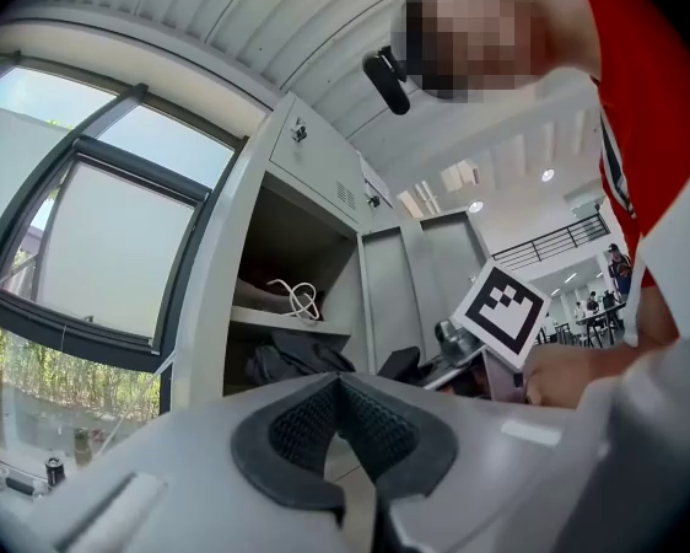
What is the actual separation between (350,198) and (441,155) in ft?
5.368

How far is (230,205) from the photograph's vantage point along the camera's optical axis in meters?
0.194

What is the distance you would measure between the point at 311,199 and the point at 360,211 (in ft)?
0.573

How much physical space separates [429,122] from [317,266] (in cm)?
190.6

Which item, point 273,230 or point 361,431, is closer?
point 361,431

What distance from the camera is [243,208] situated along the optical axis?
208 millimetres

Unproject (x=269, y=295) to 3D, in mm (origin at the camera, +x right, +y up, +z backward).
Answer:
(-153, -38, -357)

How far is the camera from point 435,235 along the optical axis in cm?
36.3

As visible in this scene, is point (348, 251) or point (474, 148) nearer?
point (348, 251)

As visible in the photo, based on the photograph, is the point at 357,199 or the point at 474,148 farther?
the point at 474,148

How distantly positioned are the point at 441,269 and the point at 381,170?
6.366ft

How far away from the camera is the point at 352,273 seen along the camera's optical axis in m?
0.416

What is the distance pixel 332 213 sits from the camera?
0.365 m

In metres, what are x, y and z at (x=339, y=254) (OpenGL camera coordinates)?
(-0.014, 0.054, -0.461)

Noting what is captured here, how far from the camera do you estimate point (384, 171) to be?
6.024ft

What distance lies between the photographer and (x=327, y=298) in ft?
1.482

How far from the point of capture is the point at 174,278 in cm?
59.9

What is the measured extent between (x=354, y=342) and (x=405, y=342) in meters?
0.104

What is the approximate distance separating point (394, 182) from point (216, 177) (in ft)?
5.102

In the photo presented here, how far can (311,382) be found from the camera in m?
0.090

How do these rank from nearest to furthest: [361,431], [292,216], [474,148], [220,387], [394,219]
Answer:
[361,431] < [220,387] < [292,216] < [394,219] < [474,148]

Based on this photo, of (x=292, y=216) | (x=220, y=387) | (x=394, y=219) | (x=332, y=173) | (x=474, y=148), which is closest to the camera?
(x=220, y=387)

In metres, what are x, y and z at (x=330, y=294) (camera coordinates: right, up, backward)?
(-0.034, -0.043, -0.446)
